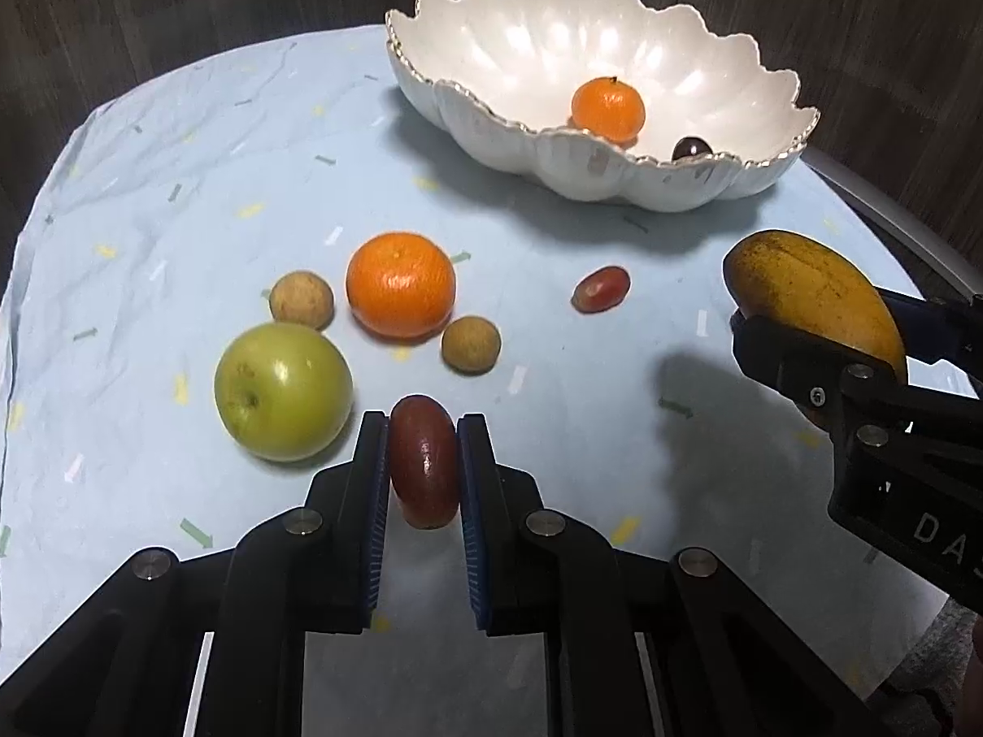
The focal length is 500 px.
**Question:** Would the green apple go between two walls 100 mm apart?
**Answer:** Yes.

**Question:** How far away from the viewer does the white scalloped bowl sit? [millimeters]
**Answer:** The depth is 216 mm.

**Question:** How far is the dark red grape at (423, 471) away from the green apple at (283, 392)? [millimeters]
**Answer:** Around 66 mm, point to point.

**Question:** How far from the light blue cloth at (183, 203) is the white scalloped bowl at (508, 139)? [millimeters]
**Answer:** It's about 192 mm.

